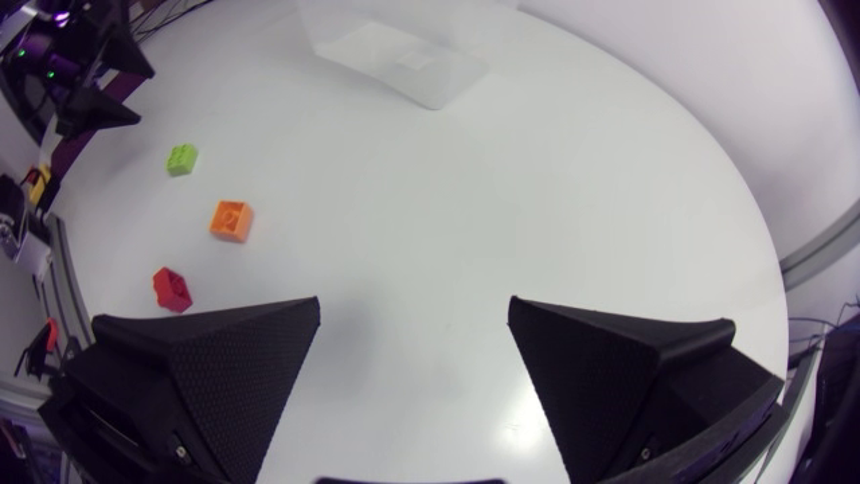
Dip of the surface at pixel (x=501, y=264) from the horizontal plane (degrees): 0 degrees
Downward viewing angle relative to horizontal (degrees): 66 degrees
